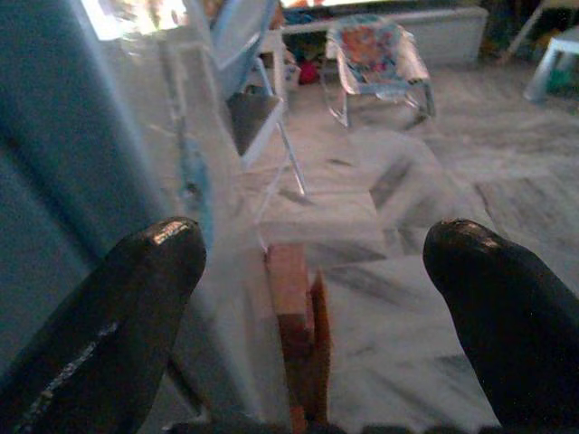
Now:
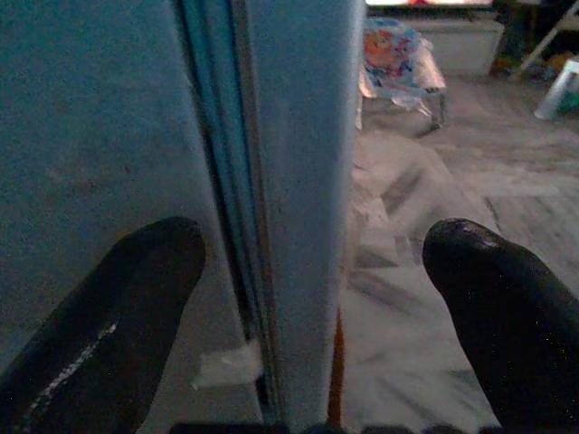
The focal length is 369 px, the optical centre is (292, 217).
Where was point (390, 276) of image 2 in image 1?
[379, 269]
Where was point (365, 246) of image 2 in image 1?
[353, 241]
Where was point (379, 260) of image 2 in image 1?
[368, 254]
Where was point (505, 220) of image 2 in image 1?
[494, 204]
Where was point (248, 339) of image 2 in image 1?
hidden
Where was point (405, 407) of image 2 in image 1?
[397, 397]
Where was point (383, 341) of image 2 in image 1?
[373, 333]
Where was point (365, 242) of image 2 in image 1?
[353, 238]
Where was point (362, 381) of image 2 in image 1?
[353, 374]
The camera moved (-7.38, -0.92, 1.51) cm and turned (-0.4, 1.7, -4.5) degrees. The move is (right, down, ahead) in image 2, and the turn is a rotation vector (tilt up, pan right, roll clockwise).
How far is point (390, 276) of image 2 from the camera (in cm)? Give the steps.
Match in image 1: (379, 269)
Lens distortion: small
Without the rotation = (379, 269) rotated by (0.4, -1.7, 4.5) degrees = (363, 272)
Parallax in x = 363 - 390 = -27 px
Pixels from centre = 363 - 292 = 71 px
Depth = (focal length * move right - pixels from centre * move ahead) / parallax = (369 * (-7.38) - 71 * 1.51) / (-27) = (-2723.22 - 107.21) / (-27) = -2830.43 / (-27) = 104.8 cm
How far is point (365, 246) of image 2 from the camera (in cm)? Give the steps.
Match in image 1: (353, 241)
Lens distortion: small
Without the rotation = (353, 241) rotated by (0.4, -1.7, 4.5) degrees = (340, 243)
Parallax in x = 340 - 365 = -25 px
Pixels from centre = 340 - 292 = 48 px
Depth = (focal length * move right - pixels from centre * move ahead) / parallax = (369 * (-7.38) - 48 * 1.51) / (-25) = (-2723.22 - 72.48) / (-25) = -2795.7 / (-25) = 111.8 cm
